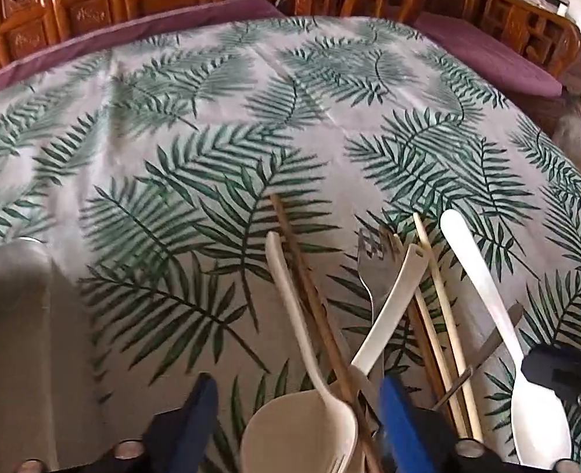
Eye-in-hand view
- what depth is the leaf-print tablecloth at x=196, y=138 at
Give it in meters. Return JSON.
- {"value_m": 0.284}
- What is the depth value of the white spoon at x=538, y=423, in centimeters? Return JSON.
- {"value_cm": 13.3}
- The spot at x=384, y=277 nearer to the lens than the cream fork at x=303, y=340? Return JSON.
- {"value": false}
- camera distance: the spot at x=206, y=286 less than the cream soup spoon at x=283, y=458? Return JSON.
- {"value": false}
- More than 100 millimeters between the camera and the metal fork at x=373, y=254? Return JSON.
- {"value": true}
